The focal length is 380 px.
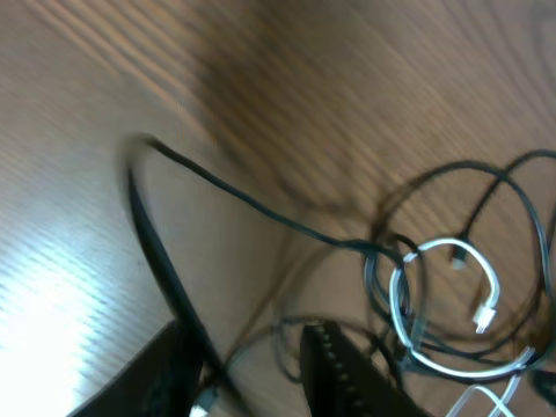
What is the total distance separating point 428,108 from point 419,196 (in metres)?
0.070

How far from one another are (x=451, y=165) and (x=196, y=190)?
0.210 meters

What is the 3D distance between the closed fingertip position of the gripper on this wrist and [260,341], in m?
0.202

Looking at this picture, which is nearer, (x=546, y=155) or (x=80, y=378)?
(x=80, y=378)

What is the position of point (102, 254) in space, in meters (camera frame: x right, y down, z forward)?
(-0.116, 0.030, 0.241)

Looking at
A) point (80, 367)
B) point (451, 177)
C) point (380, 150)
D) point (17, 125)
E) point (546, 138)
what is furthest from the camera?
point (546, 138)

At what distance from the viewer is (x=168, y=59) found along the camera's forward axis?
0.239 metres

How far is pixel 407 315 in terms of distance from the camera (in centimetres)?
32.5

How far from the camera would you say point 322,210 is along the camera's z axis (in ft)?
0.943

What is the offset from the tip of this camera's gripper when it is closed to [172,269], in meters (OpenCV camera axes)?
(-0.066, 0.008, 0.162)

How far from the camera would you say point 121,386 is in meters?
0.060

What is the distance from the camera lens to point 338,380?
0.071 metres

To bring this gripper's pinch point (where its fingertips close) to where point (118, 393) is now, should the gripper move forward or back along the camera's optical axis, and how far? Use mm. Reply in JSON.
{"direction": "back", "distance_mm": 36}

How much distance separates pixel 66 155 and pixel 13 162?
31mm

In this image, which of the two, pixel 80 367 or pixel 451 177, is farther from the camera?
pixel 451 177

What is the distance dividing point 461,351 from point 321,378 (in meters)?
0.319

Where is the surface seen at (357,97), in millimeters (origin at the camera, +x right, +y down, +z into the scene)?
(58, -82, 285)

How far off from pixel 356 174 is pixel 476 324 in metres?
0.187

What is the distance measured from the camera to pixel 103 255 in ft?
0.791

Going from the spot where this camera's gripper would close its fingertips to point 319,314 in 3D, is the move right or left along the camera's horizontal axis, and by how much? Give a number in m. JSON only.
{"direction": "right", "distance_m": 0.039}

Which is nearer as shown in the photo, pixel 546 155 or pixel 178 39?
pixel 178 39

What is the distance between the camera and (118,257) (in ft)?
0.801

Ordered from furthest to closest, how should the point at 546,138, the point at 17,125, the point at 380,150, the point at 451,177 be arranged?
the point at 546,138
the point at 451,177
the point at 380,150
the point at 17,125

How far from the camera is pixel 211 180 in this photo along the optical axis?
257 millimetres

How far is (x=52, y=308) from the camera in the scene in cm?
23.5

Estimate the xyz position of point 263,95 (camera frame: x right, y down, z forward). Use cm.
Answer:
(-1.1, -7.9, 26.2)

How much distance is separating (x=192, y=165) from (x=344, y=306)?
6.42 inches
